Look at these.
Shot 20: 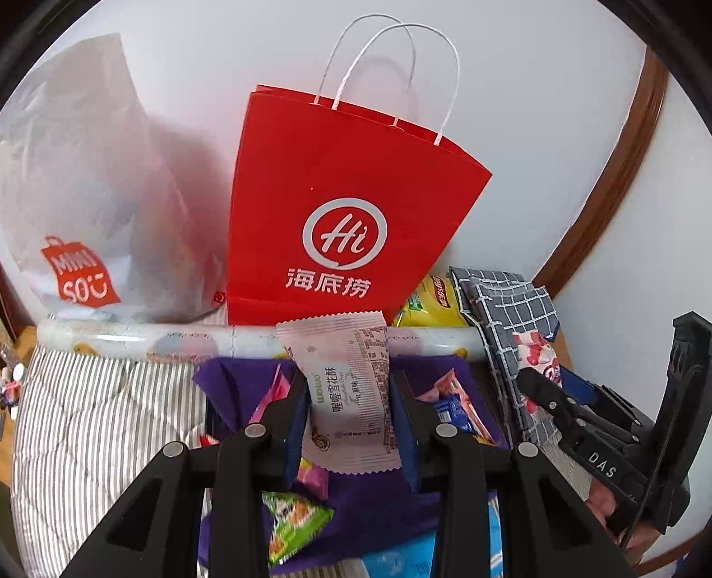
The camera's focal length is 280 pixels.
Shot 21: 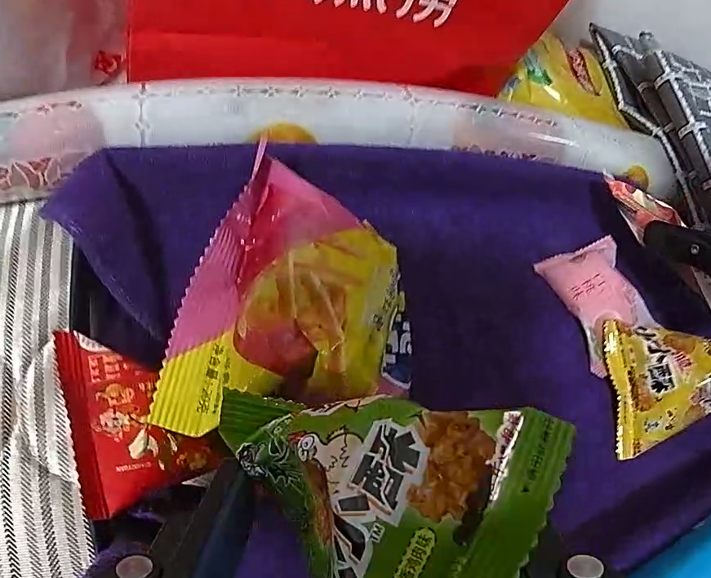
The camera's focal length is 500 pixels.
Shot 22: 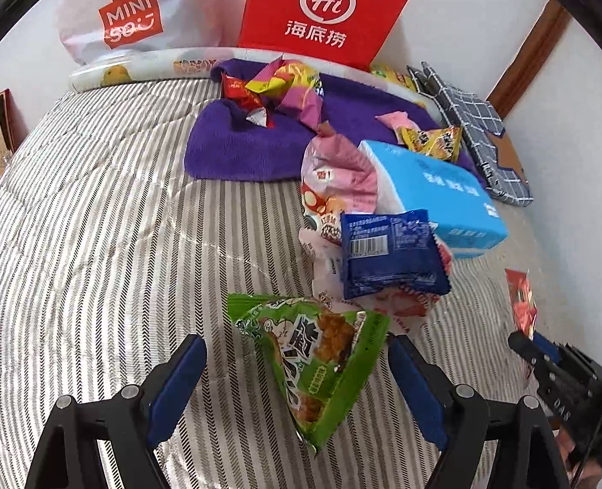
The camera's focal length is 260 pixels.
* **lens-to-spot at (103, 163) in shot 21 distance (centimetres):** 17
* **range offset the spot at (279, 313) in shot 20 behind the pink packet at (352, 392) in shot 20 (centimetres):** 22
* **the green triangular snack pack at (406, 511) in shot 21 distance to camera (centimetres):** 8
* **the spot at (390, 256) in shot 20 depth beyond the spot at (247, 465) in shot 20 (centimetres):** 24
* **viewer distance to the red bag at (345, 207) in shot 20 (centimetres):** 25
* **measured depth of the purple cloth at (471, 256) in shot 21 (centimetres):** 25
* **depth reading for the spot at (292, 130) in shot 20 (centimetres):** 18
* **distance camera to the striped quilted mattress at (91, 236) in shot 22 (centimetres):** 14
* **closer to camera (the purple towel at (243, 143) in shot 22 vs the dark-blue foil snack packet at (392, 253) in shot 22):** dark-blue foil snack packet
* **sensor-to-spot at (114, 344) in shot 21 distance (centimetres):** 16
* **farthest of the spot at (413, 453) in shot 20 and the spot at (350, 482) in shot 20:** spot at (350, 482) in shot 20
